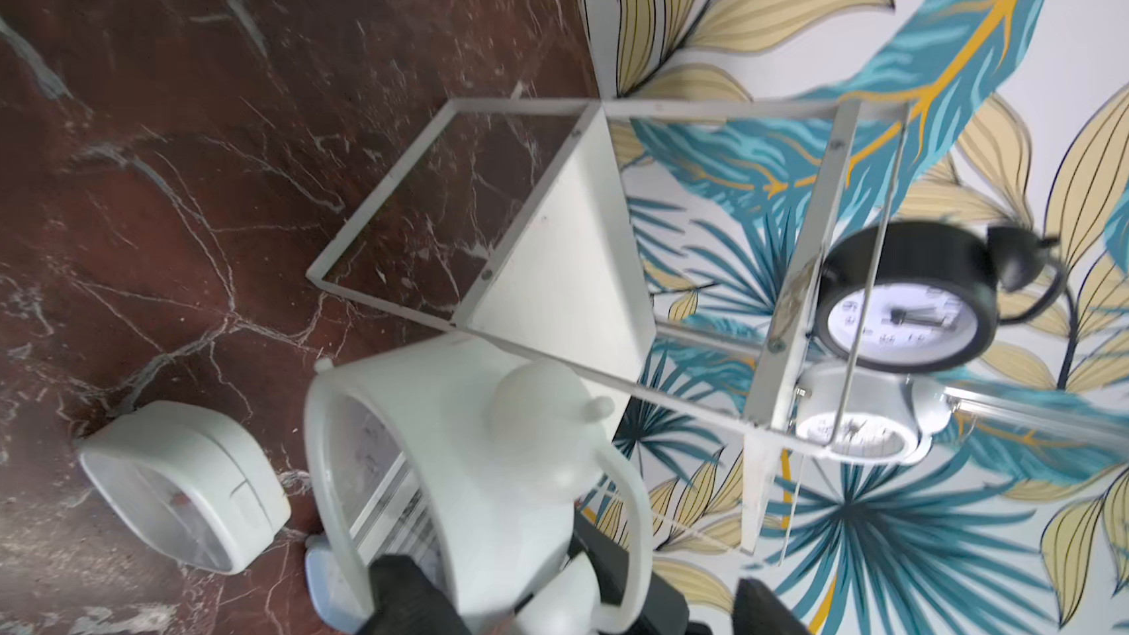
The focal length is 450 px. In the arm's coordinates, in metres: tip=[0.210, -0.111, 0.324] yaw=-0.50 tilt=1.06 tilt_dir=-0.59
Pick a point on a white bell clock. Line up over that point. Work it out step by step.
White bell clock: pixel (481, 447)
Going straight down, the gripper lands at: (476, 541)
Error right in the image ≈ 0.013 m
Error up in the image ≈ 0.014 m
Image right, in the arm's axes = (cos(yaw), sin(yaw)) = (cos(-0.50), sin(-0.50)) = (0.878, -0.479)
Image up, in the arm's axes = (-sin(yaw), cos(yaw)) = (0.479, 0.878)
Move = error right × image right + error up × image up = 0.013 × (0.878, -0.479) + 0.014 × (0.479, 0.878) = (0.018, 0.006) m
New position = tip + move = (0.210, -0.111) + (0.018, 0.006) = (0.228, -0.105) m
Distance to move = √(0.018² + 0.006²) = 0.019 m
Already lined up (within 0.02 m)? 0.019 < 0.02, so yes
